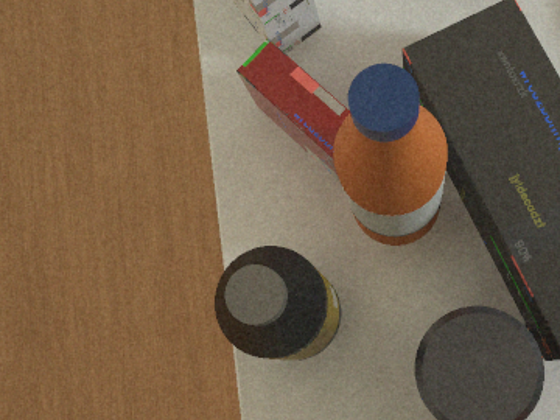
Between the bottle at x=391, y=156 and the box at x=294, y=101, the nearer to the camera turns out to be the bottle.
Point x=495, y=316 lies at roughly 43.7 centimeters from the camera.
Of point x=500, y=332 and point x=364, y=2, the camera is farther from point x=364, y=2.
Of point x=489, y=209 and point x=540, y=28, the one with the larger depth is point x=540, y=28.
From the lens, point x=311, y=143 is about 53.3 centimeters away.
